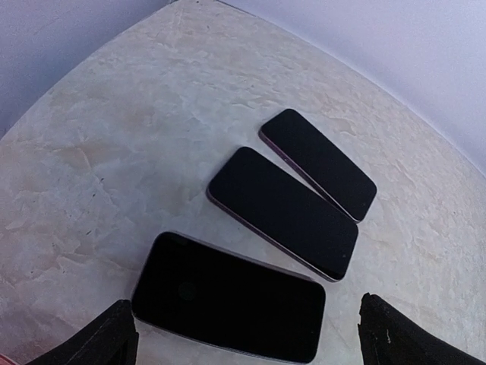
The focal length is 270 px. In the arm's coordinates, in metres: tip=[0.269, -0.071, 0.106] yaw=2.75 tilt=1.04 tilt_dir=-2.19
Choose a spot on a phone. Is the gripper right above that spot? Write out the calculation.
Phone: pixel (209, 296)
Spot straight below the gripper: (200, 321)
Offset right in the picture ≈ 0.006 m
Offset up in the picture ≈ 0.019 m
Picture right, in the arm's axes = (cos(yaw), sin(yaw)) = (cos(2.75), sin(2.75)) = (-0.924, 0.382)
Picture up, in the arm's axes = (-sin(yaw), cos(yaw)) = (-0.382, -0.924)
Move = offset right × picture right + offset up × picture up = 0.006 × (-0.924, 0.382) + 0.019 × (-0.382, -0.924) = (-0.013, -0.015) m
New position = tip + move = (0.269, -0.071) + (-0.013, -0.015) = (0.256, -0.086) m
Length of the move = √((-0.013)² + (-0.015)²) = 0.01985 m
Lined up (within 0.02 m)? 0.01985 < 0.02, so yes
